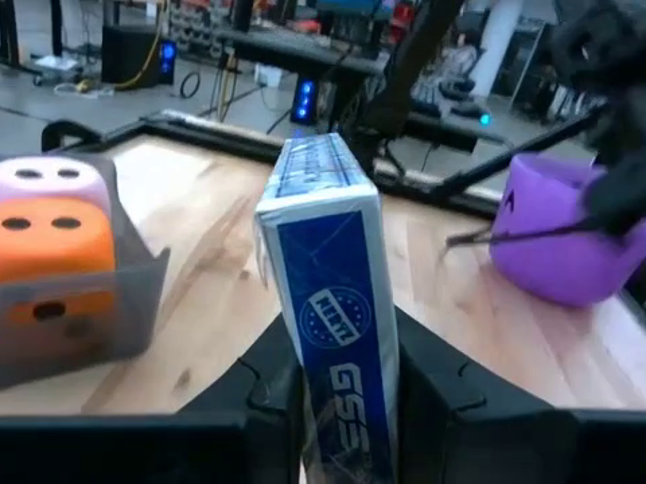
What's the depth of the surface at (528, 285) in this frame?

I'd say 52.3 centimeters.

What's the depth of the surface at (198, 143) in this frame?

I'd say 72.9 centimeters.

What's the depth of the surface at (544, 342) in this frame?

I'd say 44.6 centimeters.

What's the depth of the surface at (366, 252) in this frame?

I'd say 7.1 centimeters.

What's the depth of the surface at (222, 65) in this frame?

I'd say 128.1 centimeters.

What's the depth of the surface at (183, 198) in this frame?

I'd say 54.4 centimeters.

